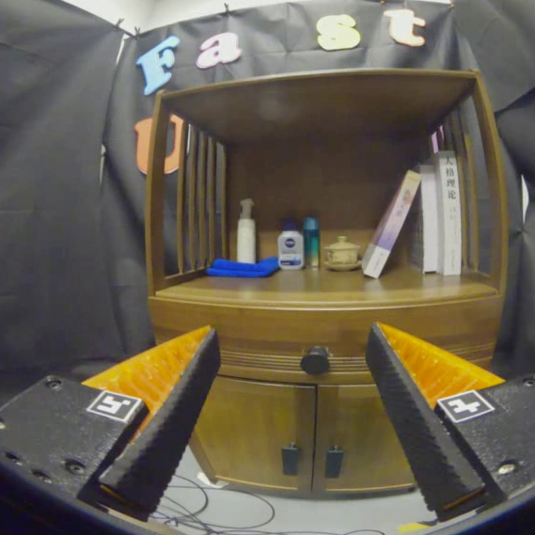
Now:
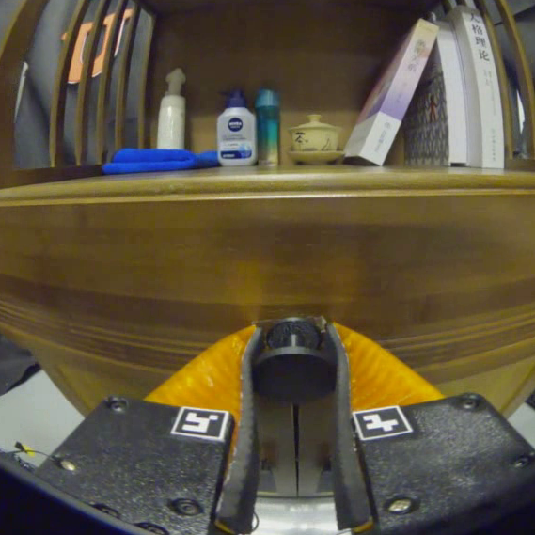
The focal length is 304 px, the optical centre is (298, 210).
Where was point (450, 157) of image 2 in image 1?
[425, 268]
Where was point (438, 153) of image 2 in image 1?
[420, 264]
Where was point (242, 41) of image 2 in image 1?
[292, 174]
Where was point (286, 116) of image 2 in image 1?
[323, 233]
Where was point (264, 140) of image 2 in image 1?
[309, 251]
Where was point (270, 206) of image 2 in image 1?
[307, 316]
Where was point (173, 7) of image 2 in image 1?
[239, 140]
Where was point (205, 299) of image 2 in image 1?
[279, 349]
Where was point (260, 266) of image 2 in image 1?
[303, 337]
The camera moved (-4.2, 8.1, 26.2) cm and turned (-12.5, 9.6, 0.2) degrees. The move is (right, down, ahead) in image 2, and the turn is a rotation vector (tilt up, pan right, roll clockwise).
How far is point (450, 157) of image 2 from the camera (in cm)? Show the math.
Same point in image 1: (425, 268)
Lens distortion: too large to triangulate
Estimated depth: about 35.1 cm
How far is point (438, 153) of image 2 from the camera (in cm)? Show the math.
Same point in image 1: (420, 264)
Lens distortion: too large to triangulate
Estimated depth: about 37.9 cm
